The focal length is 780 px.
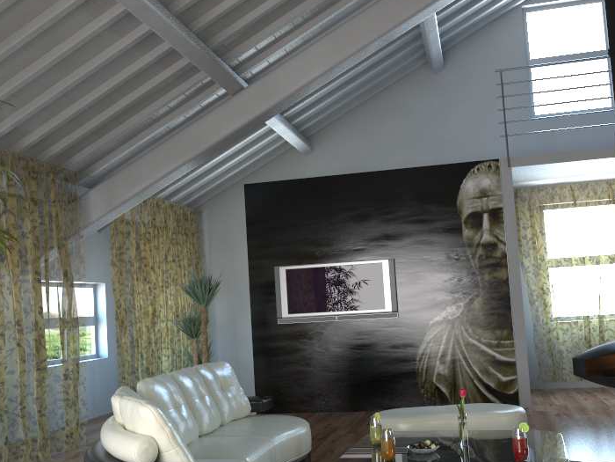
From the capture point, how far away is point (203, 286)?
7.46 meters

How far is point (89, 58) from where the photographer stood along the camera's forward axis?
5977mm

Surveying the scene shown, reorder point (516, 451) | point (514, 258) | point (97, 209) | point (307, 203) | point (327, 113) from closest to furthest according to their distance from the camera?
point (516, 451) → point (97, 209) → point (514, 258) → point (307, 203) → point (327, 113)

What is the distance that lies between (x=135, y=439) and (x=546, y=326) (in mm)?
16464

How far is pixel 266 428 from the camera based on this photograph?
501 cm

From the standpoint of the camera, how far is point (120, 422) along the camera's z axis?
148 inches

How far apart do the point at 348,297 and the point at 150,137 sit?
2.71 m

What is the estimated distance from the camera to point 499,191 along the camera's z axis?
328 inches

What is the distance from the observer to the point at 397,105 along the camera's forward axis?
33.9ft

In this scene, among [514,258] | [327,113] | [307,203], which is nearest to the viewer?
[514,258]

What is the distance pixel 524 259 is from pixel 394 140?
558 cm

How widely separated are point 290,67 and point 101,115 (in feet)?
5.85

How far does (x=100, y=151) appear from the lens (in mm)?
7623

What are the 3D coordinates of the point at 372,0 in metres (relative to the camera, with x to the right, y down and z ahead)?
(0.64, -2.28, 7.77)

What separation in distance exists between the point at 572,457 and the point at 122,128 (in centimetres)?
476

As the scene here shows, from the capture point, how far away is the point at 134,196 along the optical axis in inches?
296

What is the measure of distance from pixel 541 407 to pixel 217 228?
489 centimetres

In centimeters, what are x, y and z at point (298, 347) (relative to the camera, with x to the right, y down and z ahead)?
(-10, 129, 865)

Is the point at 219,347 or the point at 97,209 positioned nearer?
the point at 97,209

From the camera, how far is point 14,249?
43.1ft

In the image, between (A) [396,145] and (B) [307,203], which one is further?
(A) [396,145]

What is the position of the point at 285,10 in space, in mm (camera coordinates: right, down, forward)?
(-202, -1967, 6975)
